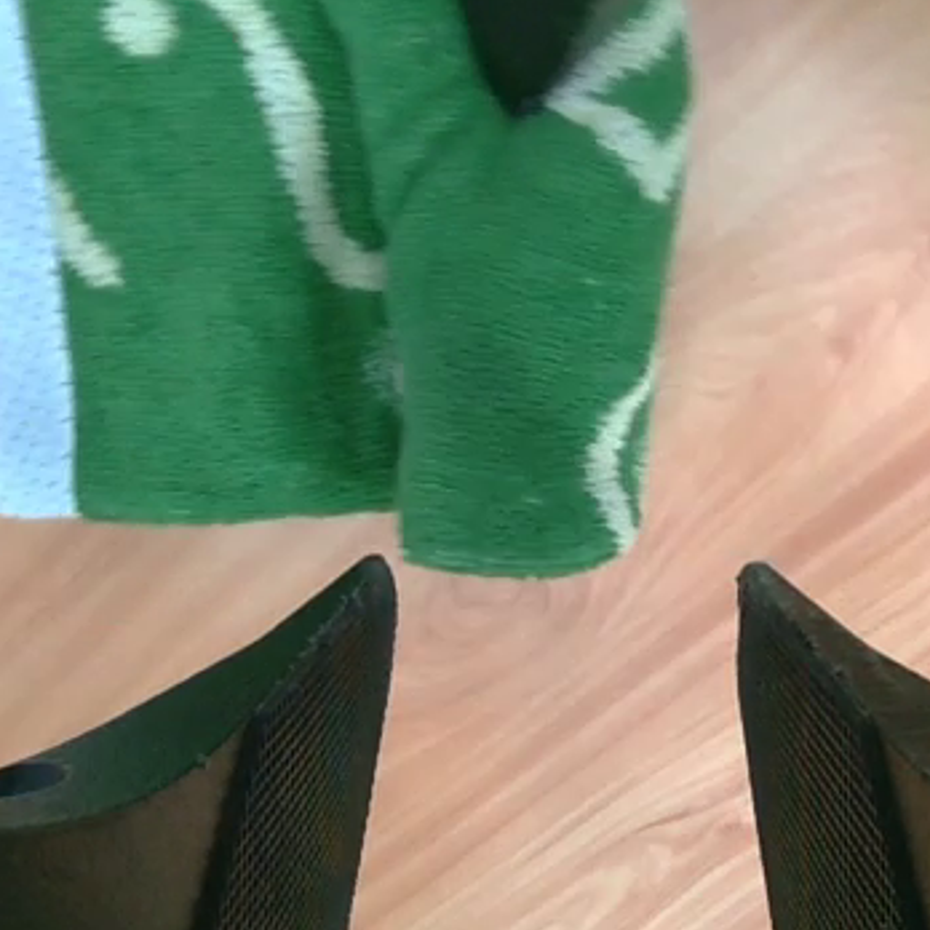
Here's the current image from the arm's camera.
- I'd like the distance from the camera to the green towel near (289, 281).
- 8.0in
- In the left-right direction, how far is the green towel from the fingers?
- 2.1in left
